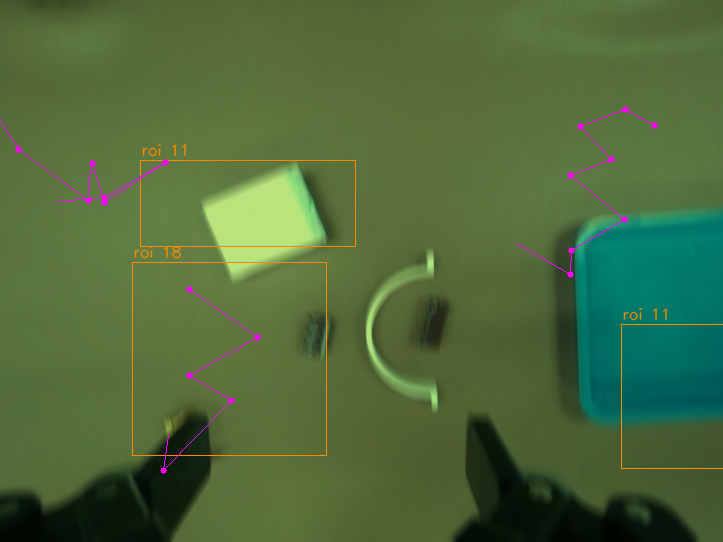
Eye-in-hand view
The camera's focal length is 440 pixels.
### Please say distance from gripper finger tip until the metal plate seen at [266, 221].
41.4 centimetres

